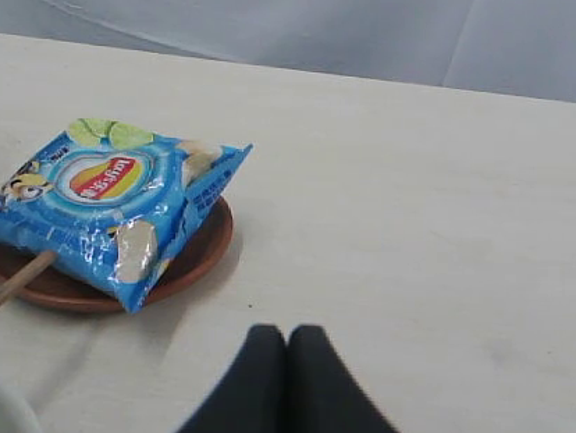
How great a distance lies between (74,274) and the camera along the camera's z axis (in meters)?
0.373

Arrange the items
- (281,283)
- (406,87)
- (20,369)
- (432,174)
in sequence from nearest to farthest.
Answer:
(20,369) → (281,283) → (432,174) → (406,87)

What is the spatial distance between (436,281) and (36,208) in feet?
0.811

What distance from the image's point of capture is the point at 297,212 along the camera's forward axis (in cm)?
49.1

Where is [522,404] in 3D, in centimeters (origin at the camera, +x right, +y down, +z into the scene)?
(12.1, 9.7, 36.4)

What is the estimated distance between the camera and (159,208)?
0.386 m

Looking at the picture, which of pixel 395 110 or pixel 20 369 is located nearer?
pixel 20 369

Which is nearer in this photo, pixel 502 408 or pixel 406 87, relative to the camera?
pixel 502 408

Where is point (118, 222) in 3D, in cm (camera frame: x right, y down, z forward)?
(-9.4, 0.3, 37.9)

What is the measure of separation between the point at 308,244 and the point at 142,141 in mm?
128

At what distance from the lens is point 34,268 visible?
357 millimetres

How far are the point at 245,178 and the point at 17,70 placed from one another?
11.34 inches

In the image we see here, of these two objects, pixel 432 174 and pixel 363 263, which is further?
pixel 432 174

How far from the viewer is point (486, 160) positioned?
582mm

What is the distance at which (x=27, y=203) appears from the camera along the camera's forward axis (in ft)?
1.282

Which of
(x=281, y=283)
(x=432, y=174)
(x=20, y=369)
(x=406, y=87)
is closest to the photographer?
(x=20, y=369)

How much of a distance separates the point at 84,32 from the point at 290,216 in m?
0.556

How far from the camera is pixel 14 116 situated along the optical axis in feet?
1.903

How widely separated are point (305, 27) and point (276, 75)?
20.2 cm

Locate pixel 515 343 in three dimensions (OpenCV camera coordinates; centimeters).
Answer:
(13.0, 7.2, 40.1)

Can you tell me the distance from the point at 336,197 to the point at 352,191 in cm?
1.7

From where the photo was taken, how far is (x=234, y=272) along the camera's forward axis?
0.429 metres

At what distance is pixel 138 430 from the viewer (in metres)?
0.328
